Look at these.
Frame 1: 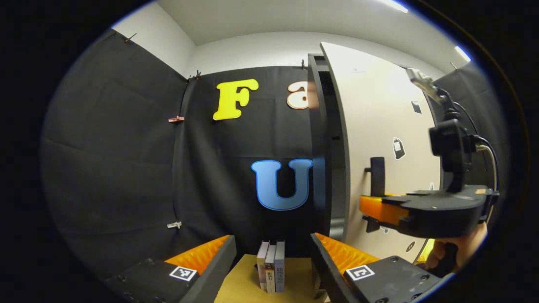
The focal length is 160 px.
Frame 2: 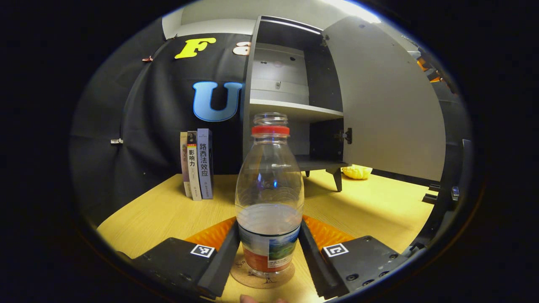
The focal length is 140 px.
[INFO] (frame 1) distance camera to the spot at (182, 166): 82 centimeters
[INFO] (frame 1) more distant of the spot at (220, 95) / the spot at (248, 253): the spot at (220, 95)
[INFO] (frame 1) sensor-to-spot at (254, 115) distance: 86 centimeters
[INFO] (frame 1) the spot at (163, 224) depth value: 61 centimeters
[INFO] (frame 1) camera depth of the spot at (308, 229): 72 centimeters
